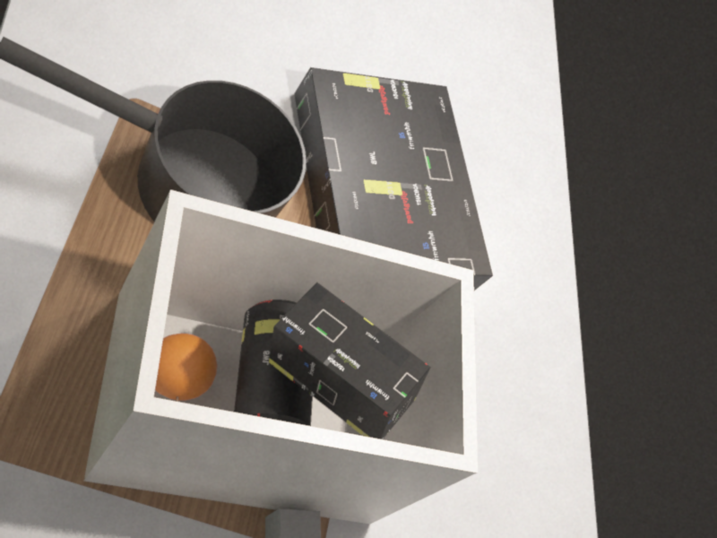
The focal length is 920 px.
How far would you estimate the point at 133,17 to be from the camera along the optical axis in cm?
113.0

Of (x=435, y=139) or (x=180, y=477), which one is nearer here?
(x=180, y=477)

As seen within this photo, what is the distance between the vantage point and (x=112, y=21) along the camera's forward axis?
111.4cm

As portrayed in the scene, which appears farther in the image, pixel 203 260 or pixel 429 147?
pixel 429 147

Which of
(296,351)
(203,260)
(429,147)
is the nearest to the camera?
(296,351)

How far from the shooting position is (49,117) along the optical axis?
3.349 ft

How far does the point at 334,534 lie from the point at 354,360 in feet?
0.82

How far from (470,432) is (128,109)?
47.9 cm

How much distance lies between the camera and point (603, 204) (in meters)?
2.71

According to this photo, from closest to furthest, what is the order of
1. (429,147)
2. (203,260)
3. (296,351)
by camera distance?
(296,351), (203,260), (429,147)

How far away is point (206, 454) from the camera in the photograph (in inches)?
30.64

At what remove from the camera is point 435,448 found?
84.7 centimetres

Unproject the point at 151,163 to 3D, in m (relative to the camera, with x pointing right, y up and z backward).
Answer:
(-0.221, 0.112, -0.973)

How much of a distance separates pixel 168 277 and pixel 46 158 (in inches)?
13.14

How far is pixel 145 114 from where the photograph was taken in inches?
37.74

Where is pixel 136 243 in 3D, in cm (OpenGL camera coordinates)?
(-24.2, 2.8, -99.8)

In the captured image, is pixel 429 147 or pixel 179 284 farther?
pixel 429 147

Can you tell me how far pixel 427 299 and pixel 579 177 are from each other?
6.299 ft

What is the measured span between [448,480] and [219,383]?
0.28m

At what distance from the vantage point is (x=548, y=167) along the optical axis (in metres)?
1.33

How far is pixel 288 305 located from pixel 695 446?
1.88 metres

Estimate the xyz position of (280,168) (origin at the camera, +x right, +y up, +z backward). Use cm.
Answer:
(-9.3, 11.9, -107.9)

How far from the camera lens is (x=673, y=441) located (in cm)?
242.7
